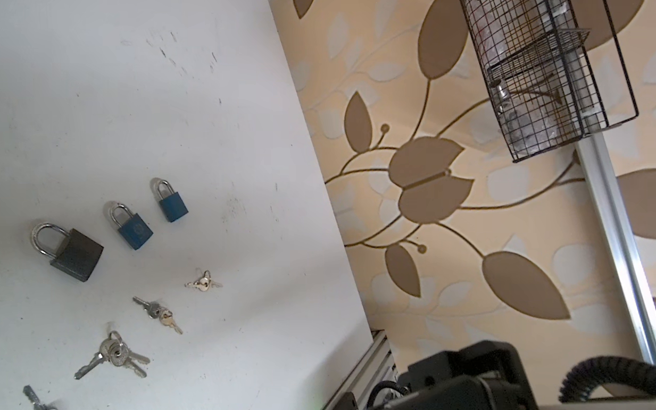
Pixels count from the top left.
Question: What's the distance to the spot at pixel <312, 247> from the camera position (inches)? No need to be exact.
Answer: 24 inches

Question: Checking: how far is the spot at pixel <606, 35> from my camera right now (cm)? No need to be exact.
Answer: 57 centimeters

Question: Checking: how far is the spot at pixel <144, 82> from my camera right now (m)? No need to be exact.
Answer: 0.40 meters

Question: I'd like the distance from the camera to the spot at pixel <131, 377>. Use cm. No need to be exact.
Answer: 28 centimeters

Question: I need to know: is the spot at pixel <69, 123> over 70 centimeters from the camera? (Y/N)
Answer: N

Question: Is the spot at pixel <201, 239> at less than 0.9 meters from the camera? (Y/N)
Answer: Y

